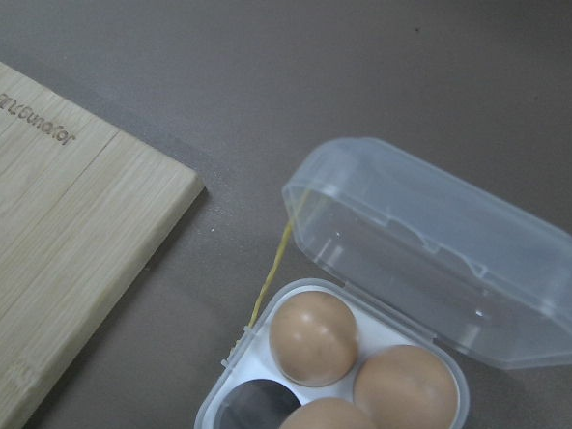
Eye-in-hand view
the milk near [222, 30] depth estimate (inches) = Milk not visible
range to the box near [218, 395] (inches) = 8
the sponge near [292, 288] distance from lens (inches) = Not in this picture
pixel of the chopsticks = No chopsticks visible
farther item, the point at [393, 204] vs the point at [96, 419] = point at [96, 419]
